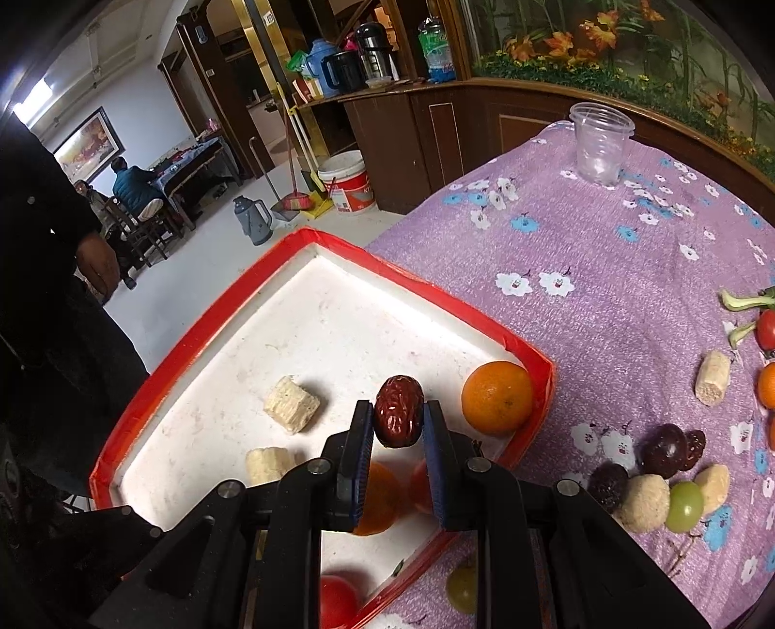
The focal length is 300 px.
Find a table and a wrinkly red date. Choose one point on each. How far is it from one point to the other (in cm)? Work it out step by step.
Table: pixel (605, 251), depth ≈ 19.4 cm
Wrinkly red date: pixel (397, 411), depth ≈ 11.2 cm
Difference in the image plane ≈ 19.6 cm
Depth difference = 19.4 - 11.2 = 8.2 cm
Straight-line distance = √(difference in the image plane² + depth difference²) = √(19.6² + 8.2²) = 21.2 cm
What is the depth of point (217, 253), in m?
2.019
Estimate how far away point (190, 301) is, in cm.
174.9
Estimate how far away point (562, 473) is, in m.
0.122
